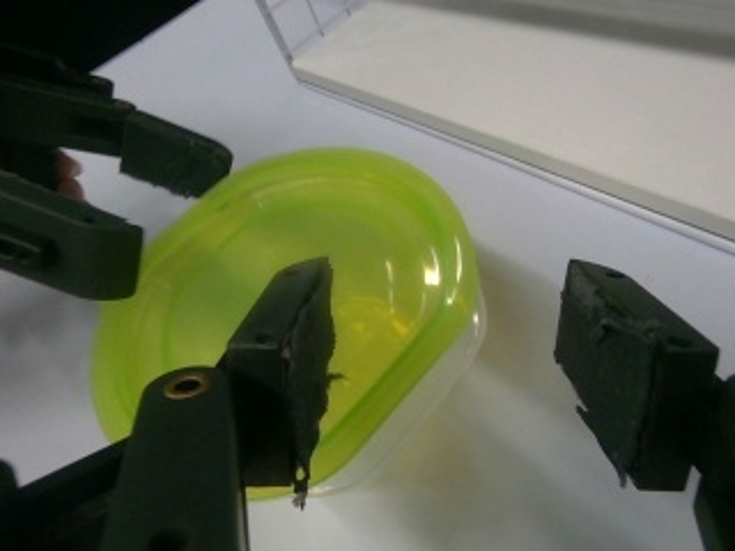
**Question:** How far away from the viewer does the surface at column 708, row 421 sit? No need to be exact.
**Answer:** about 3 inches

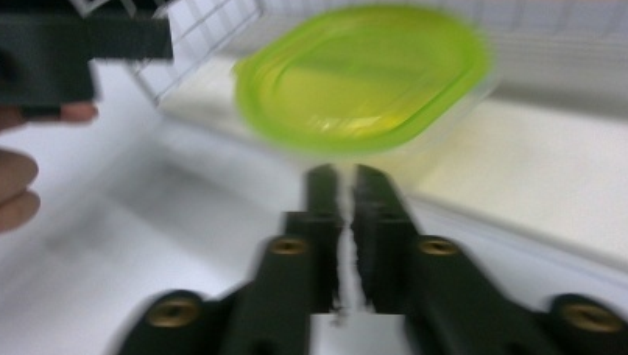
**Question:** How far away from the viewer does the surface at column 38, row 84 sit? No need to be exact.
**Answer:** about 6 inches

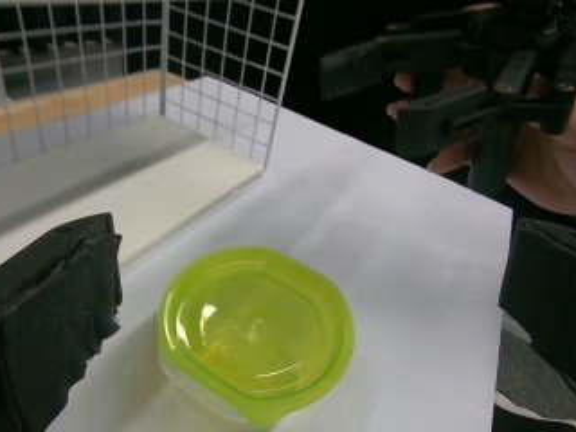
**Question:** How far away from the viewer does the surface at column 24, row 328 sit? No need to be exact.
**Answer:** about 2 inches

